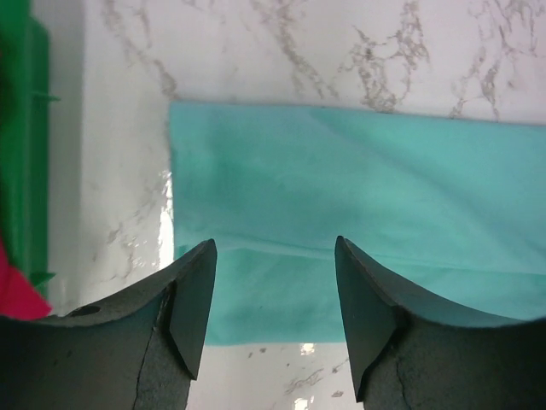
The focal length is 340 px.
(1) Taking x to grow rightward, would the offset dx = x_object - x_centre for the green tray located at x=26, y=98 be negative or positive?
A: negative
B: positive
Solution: A
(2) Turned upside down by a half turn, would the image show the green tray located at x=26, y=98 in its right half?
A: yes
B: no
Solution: A
